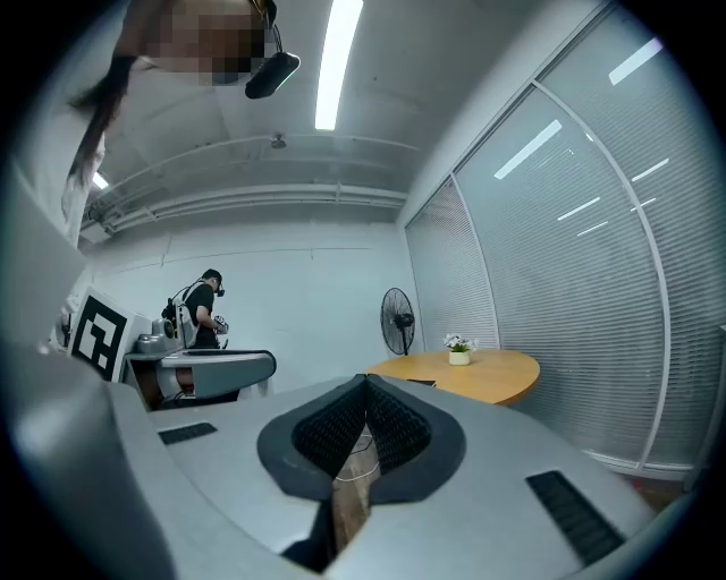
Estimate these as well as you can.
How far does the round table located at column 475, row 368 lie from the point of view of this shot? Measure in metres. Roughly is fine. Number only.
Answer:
0.8
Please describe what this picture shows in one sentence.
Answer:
A fisheye view over a grey gripper with black jaws shows a white-walled room with a wooden table, a black fan, glass partitions with blinds, and two people wearing head-mounted devices.
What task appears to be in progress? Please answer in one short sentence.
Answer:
People wearing head-mounted devices appear to be working with hand-held grippers, although the exact task is unclear.
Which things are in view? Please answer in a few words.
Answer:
Gripper, table, potted flowers, fan, two people, black-and-white marker, blinds, ceiling lights.
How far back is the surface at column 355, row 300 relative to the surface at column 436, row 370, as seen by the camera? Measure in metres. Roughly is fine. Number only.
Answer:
1.4
